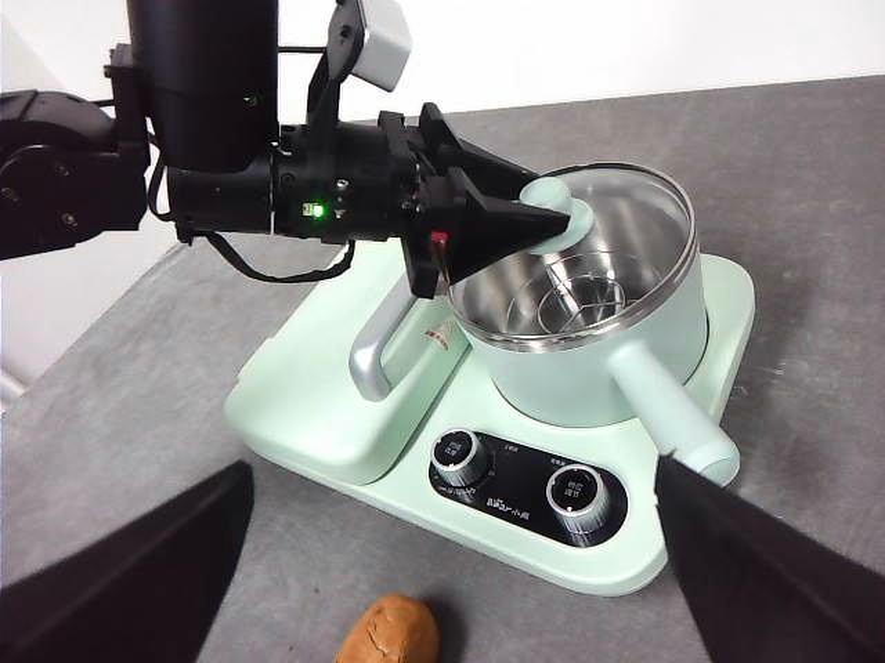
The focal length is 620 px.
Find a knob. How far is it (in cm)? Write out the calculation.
Pixel: (459, 452)
Opposite edges: (445, 432), (475, 482)
Apparent size = sqrt((475 - 445)^2 + (482 - 432)^2) = 58 px
Physical size ≈ 3.8 cm
Depth = focal length * physical size / apparent size = 620 * 3.8 / 58 = 40.6 cm
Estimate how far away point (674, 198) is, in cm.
37.6
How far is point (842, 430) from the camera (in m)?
0.392
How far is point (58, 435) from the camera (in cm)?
72.2
